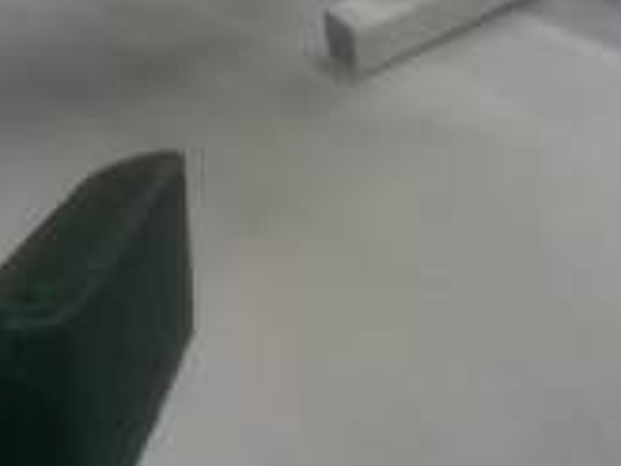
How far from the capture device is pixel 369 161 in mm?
242

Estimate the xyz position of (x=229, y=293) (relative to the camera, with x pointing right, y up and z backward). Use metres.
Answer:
(-0.020, -0.015, -0.212)

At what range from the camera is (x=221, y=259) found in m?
0.220

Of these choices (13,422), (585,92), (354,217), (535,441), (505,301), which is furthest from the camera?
(585,92)

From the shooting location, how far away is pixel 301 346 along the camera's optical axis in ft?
0.651

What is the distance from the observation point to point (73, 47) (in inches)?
11.59

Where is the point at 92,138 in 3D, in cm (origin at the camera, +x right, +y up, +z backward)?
(-6.7, 3.0, -25.9)

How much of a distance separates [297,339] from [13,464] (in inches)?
5.14

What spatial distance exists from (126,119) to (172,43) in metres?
0.044

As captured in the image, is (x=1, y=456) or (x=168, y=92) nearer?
(x=1, y=456)

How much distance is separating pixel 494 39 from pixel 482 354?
0.133m

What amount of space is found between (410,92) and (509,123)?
34 mm

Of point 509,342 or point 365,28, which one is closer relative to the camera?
point 509,342

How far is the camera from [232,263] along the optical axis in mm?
218

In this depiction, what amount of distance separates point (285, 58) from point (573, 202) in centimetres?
11.2

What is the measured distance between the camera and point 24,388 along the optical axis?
0.069 meters

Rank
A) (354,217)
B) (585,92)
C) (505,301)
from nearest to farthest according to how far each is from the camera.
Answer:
(505,301) < (354,217) < (585,92)

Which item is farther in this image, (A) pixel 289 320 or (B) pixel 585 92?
(B) pixel 585 92

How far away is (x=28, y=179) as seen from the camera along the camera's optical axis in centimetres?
24.7

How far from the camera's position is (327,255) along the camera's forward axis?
21.8 cm

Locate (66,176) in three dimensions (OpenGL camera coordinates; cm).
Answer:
(-7.1, 1.7, -24.8)

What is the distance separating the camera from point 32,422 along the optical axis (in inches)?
2.75
